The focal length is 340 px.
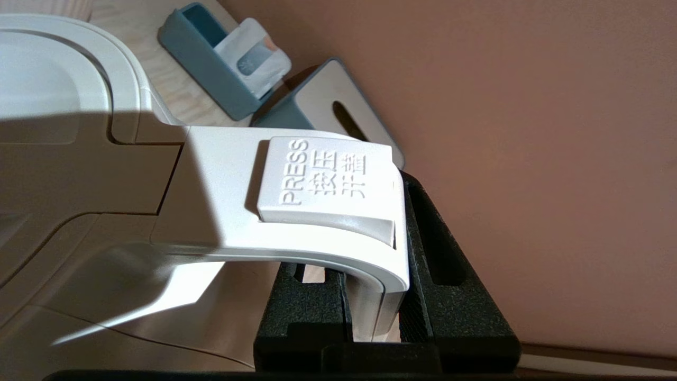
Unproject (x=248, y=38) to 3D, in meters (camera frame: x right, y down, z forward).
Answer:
(-0.101, -0.172, 0.382)

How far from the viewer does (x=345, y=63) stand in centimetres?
42.9

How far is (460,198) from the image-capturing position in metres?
0.511

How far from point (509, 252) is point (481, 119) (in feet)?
0.824

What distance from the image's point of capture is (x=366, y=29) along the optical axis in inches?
15.34

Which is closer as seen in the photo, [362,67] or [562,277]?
[362,67]

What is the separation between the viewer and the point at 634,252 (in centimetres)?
46.1

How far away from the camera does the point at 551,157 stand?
41.4 centimetres

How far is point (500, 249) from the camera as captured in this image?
1.816 feet

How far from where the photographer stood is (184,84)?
370 mm

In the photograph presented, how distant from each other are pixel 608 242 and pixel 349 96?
408mm

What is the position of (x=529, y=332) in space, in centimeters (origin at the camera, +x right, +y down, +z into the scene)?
(38.2, 28.4, 68.0)

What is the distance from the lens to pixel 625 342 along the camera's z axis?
59.2 centimetres

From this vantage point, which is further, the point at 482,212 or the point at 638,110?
the point at 482,212

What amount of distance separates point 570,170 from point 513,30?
19.1 cm

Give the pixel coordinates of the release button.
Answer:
[328,182]

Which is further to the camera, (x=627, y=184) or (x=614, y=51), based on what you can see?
(x=627, y=184)

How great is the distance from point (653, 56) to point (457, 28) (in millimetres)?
178
